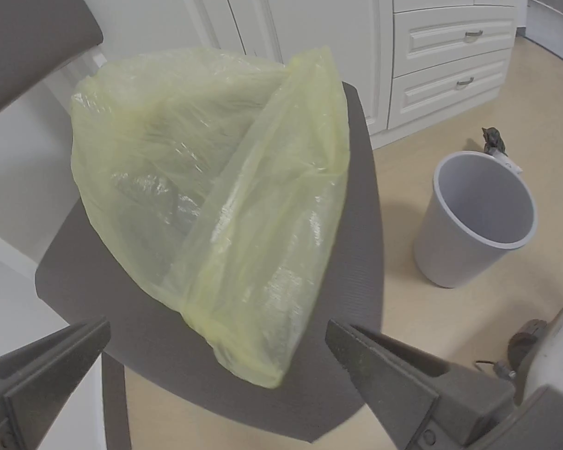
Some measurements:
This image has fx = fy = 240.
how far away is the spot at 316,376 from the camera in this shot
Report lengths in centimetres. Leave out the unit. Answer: 12.6
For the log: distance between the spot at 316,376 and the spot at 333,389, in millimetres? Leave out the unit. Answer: 12
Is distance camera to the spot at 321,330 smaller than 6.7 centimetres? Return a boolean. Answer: false
